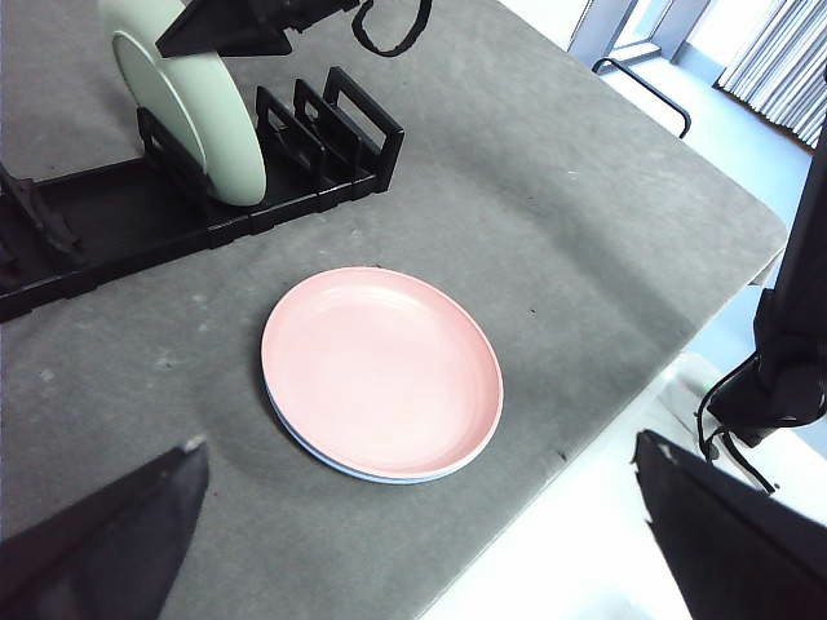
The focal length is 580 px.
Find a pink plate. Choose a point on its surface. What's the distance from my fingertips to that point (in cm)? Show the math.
Where the fingertips would meet: pixel (428, 451), depth ≈ 12.3 cm
Pink plate: pixel (383, 375), depth ≈ 49.4 cm
Forward = object depth - fingertip depth = 49.4 - 12.3 = 37.1 cm
Right of the fingertips ≈ -3.5 cm
Down from the fingertips ≈ 2.5 cm
Straight-line distance = √(forward² + right² + down²) = √(37.1² + (-3.5)² + 2.5²) = 37.3 cm
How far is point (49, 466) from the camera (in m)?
0.383
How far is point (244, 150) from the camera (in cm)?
42.9
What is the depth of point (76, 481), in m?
0.383
